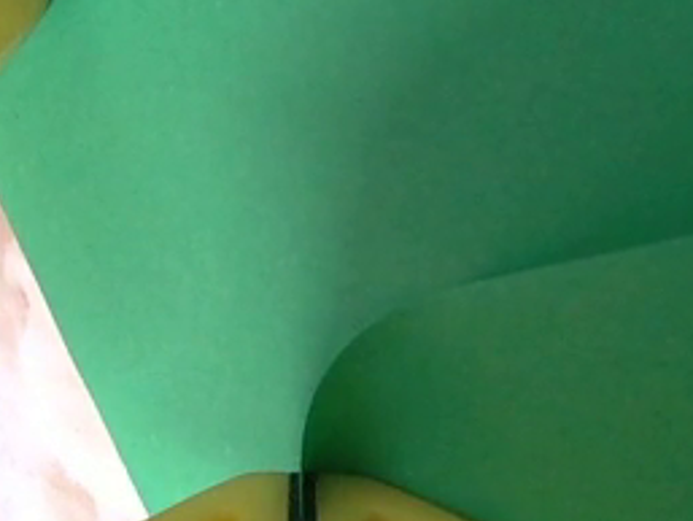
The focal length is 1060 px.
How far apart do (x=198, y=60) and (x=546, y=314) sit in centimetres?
3.5

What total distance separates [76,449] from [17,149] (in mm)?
38

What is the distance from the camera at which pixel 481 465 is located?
0.260 feet

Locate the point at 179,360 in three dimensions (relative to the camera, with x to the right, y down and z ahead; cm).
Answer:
(-1.6, 0.9, 10.4)

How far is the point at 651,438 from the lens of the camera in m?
0.07

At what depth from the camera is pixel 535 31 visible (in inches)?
2.56

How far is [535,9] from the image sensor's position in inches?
2.53

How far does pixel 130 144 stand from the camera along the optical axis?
0.315 feet

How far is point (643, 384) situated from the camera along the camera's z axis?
0.07m

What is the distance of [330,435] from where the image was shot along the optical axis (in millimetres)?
89

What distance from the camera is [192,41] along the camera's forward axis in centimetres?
8.5

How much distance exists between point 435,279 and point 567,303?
0.034 ft

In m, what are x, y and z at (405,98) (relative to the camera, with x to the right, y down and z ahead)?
(0.004, -0.011, 0.074)

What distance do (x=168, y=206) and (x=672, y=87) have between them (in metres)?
0.05

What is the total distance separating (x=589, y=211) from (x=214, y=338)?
42 millimetres

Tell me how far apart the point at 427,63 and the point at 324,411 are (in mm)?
31

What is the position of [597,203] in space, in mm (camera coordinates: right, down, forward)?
(16, -4, 67)

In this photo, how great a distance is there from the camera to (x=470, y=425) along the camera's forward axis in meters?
0.08
